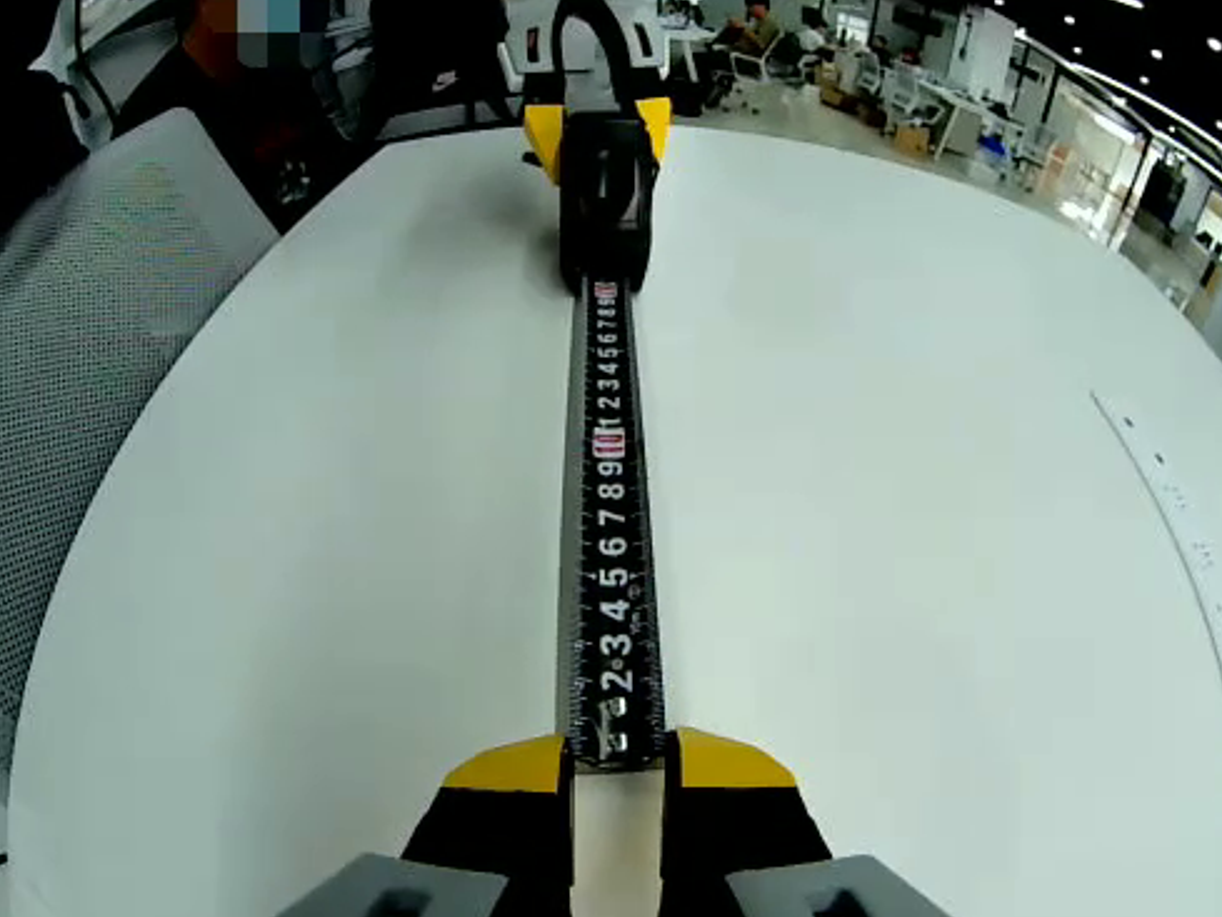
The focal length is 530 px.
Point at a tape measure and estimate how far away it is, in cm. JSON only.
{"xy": [611, 660], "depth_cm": 12.9}
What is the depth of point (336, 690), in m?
0.13
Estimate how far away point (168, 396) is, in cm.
21.2
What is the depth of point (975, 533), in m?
0.18
